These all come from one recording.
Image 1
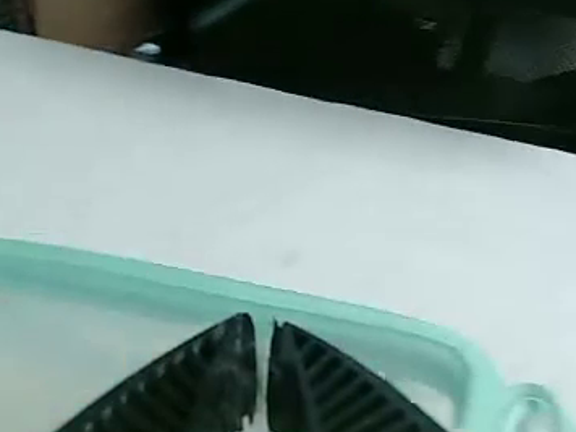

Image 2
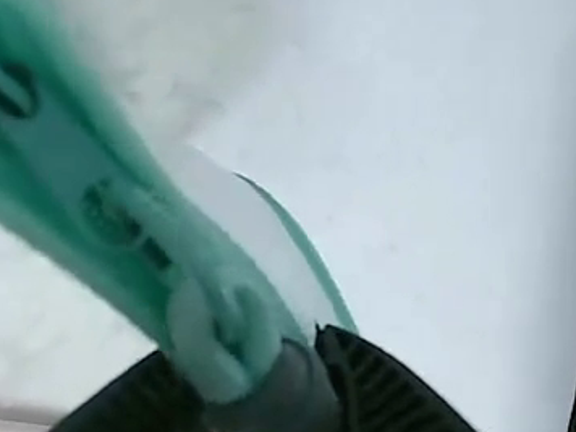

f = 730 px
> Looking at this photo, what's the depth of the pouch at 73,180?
The depth is 3.7 in.
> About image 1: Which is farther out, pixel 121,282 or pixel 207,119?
Pixel 207,119 is more distant.
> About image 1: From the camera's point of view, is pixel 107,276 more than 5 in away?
Yes.
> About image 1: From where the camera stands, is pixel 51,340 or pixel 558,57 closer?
It's pixel 51,340.
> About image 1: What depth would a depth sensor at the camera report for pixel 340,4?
Around 22.0 in.
